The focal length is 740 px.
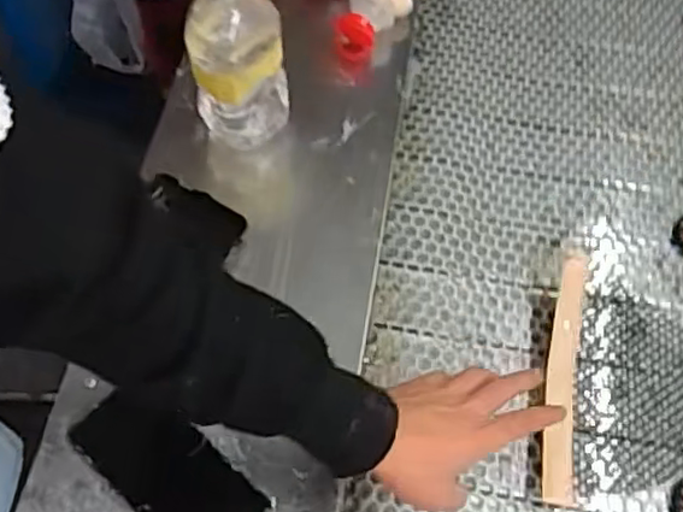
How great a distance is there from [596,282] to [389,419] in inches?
12.72

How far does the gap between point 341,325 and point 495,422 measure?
18.5 centimetres

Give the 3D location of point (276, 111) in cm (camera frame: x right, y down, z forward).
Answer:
(-6.6, -14.6, 73.6)

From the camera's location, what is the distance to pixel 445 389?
554 mm

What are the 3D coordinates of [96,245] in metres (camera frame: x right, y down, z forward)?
(-0.123, -0.006, 0.369)

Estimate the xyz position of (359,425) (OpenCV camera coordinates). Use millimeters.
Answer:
(11, 105, 470)

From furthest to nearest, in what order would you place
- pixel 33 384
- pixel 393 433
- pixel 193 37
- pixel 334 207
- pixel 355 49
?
1. pixel 33 384
2. pixel 355 49
3. pixel 334 207
4. pixel 193 37
5. pixel 393 433

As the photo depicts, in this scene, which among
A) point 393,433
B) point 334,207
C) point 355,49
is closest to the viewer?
point 393,433

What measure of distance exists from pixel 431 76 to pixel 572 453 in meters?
0.426

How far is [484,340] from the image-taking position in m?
0.694

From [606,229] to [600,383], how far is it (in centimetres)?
16.5

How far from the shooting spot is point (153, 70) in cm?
157.4

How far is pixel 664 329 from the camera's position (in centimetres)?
70.4

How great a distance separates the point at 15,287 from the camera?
35.9 centimetres

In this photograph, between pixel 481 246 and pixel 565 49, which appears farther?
pixel 565 49

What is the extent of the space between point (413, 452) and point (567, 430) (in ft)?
0.717

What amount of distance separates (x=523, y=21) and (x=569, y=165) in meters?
0.205

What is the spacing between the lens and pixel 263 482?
1.997 feet

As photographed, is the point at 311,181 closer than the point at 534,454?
No

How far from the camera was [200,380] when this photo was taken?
42.4 centimetres

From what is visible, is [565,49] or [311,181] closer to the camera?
[311,181]

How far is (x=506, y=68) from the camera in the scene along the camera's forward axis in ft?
2.767

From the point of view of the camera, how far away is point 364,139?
2.487 feet
